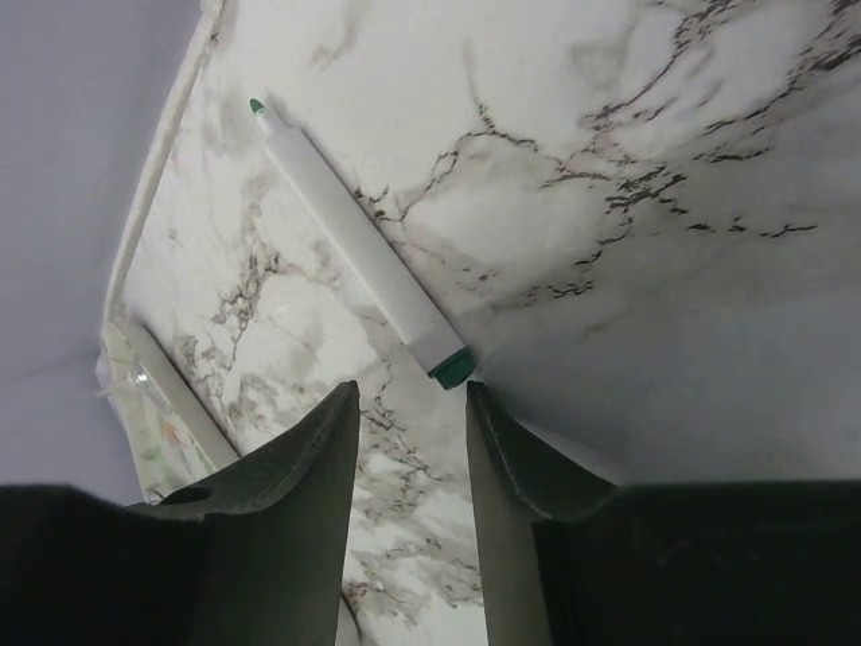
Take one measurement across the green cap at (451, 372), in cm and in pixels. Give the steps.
Actual size ≈ 1.2 cm
Opposite edges: (439, 382), (473, 357)
Size in the image = √((473 - 439)² + (382 - 357)²) = 42 px
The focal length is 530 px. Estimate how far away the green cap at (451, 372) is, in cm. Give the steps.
Depth = focal length · actual size / size in the image = 530 · 1.2 / 42 = 15.1 cm
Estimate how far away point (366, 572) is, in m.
0.266
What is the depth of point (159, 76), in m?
0.217
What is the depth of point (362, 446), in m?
0.216
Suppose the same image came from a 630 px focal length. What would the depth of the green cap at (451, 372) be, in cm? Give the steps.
Depth = focal length · actual size / size in the image = 630 · 1.2 / 42 = 18.0 cm
